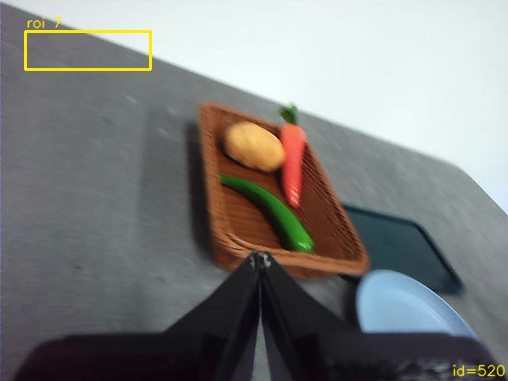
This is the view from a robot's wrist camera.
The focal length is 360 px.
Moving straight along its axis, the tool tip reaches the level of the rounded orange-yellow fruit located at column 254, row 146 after 15 inches.
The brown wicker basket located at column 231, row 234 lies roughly 8 inches from the fingertips.
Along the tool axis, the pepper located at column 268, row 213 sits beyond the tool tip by 12 inches.
